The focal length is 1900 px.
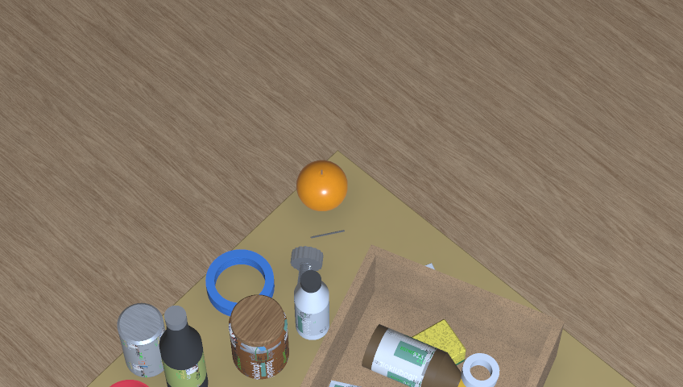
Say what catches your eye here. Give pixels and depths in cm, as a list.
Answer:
- bottle (312,306): 271.6 cm
- jar (258,337): 267.6 cm

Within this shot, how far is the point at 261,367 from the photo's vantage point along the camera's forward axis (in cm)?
273.6

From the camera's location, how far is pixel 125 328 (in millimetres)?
2686

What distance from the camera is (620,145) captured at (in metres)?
3.75

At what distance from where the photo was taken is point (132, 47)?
3.86 m

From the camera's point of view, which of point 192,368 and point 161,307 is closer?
point 192,368

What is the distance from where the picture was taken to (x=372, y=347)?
2.69 meters

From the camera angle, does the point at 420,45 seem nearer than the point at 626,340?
No

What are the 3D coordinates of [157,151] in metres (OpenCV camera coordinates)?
(-0.363, -0.082, 3.744)

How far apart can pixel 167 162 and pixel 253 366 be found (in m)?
1.07

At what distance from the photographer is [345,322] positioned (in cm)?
271.8

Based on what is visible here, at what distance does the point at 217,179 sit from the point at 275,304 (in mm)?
1040

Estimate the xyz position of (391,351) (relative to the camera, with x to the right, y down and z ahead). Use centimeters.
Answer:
(7.0, 22.3, 268.6)

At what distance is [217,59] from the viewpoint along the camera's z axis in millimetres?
3849

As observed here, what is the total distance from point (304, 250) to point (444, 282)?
0.770ft

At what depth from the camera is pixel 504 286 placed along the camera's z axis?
9.359 feet

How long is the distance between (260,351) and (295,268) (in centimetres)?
20.7

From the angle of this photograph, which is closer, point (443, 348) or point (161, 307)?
point (443, 348)
